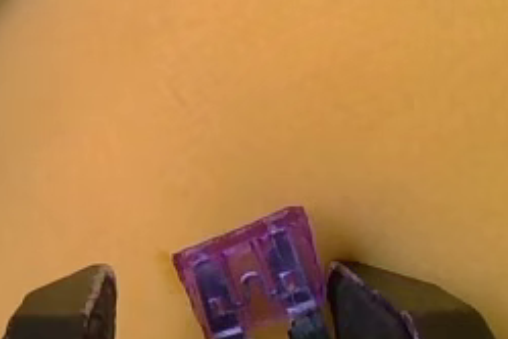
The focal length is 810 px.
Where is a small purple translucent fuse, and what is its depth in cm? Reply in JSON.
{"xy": [256, 274], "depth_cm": 9.9}
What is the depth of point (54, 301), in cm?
8.4
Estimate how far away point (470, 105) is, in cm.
8.8
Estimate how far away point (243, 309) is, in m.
0.100
